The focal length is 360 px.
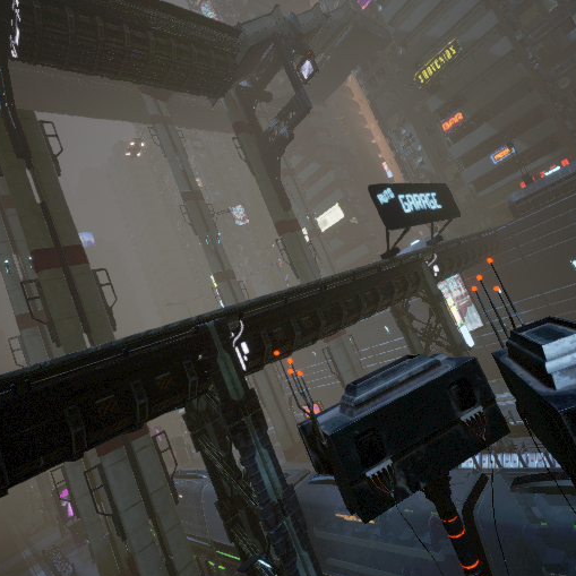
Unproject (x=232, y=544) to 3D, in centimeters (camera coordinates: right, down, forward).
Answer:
(-275, 1314, 1908)

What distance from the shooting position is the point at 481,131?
35.8 metres

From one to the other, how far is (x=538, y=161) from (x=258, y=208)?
184ft

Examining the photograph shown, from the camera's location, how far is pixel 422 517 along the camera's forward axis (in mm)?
12287

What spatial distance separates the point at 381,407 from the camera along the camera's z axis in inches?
200

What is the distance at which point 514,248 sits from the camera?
2766 centimetres

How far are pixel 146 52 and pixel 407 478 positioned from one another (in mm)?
23878

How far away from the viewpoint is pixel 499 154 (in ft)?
115

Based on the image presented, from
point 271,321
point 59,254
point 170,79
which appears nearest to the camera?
point 271,321

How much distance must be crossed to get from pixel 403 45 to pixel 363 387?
46799 millimetres

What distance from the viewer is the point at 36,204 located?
1883cm

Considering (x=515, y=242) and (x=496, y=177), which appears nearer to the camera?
(x=515, y=242)

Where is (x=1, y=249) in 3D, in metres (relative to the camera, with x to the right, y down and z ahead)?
(-19.72, -2.70, 26.60)

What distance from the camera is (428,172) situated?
42173 millimetres

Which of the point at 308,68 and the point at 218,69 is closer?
the point at 218,69

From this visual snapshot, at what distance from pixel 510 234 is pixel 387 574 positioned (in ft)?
84.3

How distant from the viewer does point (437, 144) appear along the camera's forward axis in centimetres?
4211

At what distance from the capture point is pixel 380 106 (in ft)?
147

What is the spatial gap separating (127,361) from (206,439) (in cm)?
486

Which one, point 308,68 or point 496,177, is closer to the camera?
point 308,68

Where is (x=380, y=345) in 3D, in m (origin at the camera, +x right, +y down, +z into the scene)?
(10.28, 6.30, 39.14)

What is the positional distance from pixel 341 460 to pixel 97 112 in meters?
47.0

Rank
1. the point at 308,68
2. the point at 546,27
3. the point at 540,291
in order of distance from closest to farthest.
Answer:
the point at 308,68
the point at 540,291
the point at 546,27
